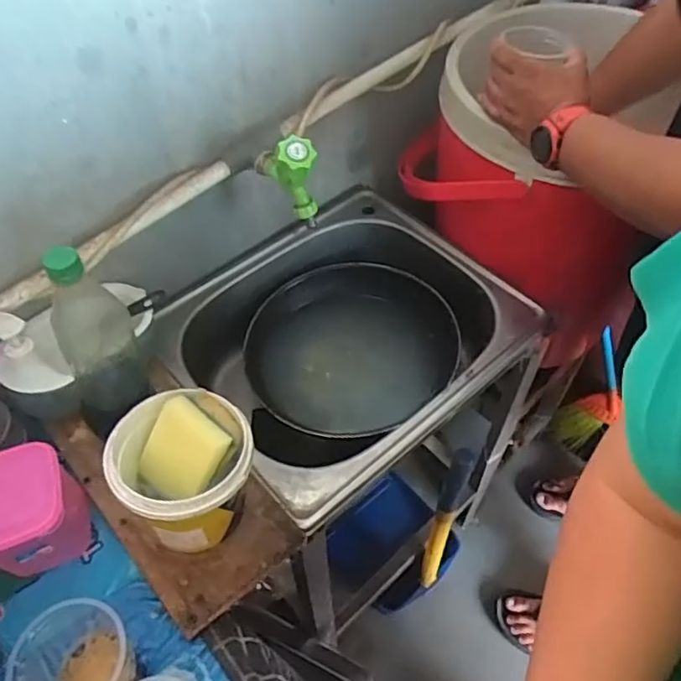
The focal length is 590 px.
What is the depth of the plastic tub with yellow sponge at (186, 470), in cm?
59.8
